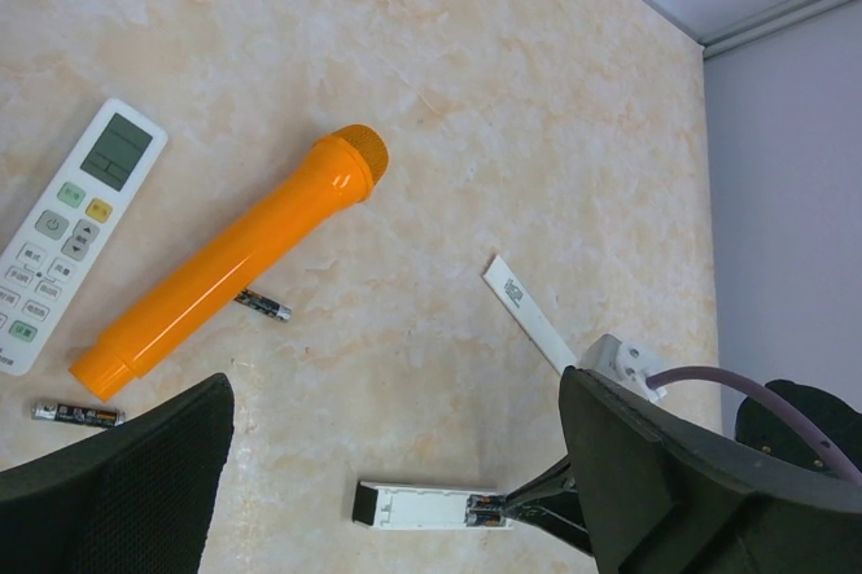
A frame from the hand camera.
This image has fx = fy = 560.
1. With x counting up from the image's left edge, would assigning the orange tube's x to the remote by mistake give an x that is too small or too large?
too large
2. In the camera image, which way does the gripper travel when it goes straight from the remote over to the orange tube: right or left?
right
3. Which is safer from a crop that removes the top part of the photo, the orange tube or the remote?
the remote
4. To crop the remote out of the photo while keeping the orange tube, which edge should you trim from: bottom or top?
bottom
